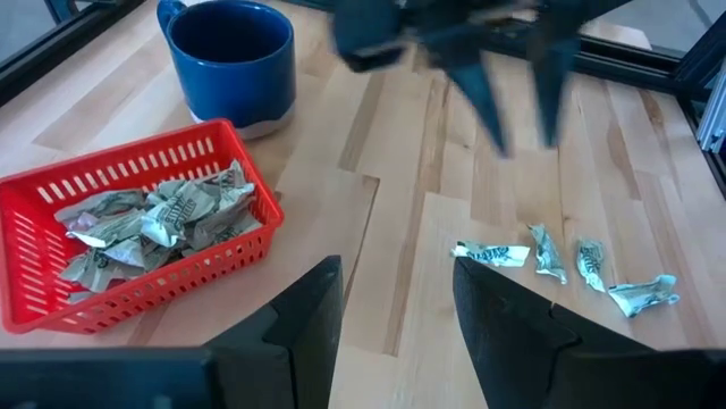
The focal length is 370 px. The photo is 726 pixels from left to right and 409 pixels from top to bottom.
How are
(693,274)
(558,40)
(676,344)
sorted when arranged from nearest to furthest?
(558,40)
(676,344)
(693,274)

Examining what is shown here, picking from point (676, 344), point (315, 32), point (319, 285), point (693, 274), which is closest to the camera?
point (319, 285)

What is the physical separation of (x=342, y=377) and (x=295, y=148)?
0.21 m

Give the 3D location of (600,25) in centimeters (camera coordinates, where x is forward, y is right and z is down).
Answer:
(59.1, 38.2, -29.7)

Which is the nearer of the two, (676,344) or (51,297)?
(51,297)

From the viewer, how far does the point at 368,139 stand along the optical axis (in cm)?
37.6

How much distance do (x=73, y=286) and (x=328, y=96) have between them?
28.6 centimetres

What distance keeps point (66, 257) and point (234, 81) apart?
178mm

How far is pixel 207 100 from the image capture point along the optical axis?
0.32 metres

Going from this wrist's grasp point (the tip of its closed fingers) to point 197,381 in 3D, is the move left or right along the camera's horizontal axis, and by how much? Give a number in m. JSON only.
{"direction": "left", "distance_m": 0.026}

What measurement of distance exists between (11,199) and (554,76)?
337 mm

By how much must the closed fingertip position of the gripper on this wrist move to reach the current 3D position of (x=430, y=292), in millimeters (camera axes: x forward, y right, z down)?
(175, 40, 46)

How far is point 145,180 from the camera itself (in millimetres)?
281

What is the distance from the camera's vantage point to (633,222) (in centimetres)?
35.3

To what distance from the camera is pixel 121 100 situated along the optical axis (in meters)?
0.36

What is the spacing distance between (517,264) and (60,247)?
34.7 cm

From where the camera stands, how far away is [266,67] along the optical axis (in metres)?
0.30

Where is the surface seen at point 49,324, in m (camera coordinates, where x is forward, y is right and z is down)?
(0.193, -0.169, 0.062)

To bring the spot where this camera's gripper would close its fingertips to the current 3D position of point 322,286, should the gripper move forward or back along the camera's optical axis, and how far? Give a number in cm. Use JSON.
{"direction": "back", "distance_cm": 2.6}

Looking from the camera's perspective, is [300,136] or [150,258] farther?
[300,136]

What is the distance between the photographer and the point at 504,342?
0.07m

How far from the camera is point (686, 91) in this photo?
49.2 centimetres

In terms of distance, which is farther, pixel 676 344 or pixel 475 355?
pixel 676 344

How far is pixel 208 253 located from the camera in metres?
0.22

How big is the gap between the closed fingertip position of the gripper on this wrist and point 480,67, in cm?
13.9

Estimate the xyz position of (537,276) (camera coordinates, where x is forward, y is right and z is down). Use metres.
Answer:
(0.304, 0.142, 0.057)

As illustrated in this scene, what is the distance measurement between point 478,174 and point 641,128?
9.78 inches
